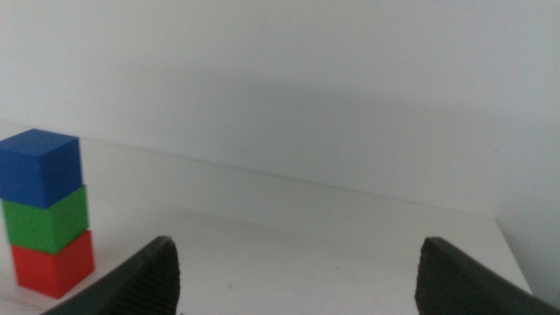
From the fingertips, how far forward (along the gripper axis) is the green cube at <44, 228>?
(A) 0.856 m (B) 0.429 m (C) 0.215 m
(C) 0.215 m
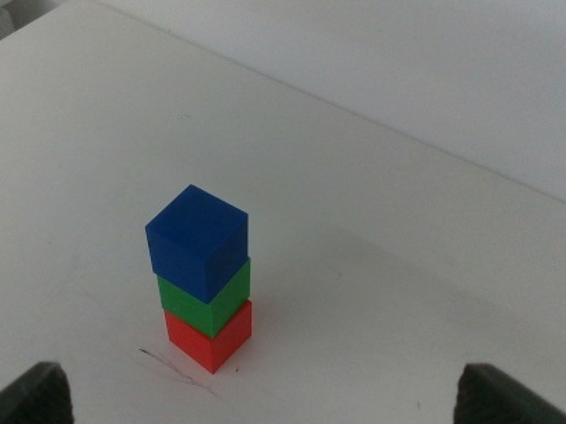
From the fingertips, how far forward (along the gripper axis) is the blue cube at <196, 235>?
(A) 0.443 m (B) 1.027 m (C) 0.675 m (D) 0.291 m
(D) 0.291 m
